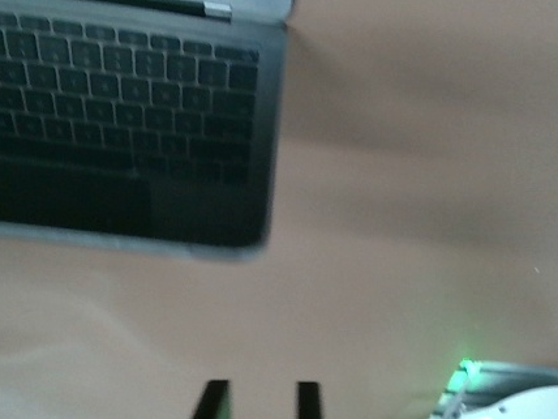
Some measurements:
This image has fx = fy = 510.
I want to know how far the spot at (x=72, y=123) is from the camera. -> About 7.3 in from the camera.
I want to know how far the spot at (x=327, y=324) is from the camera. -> About 17.8 in from the camera.
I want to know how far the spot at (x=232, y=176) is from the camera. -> About 6.2 in from the camera.
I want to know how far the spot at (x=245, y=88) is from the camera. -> About 8.4 in from the camera.
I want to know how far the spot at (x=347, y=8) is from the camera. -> About 11.7 in from the camera.
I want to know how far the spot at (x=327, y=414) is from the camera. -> About 21.0 in from the camera.
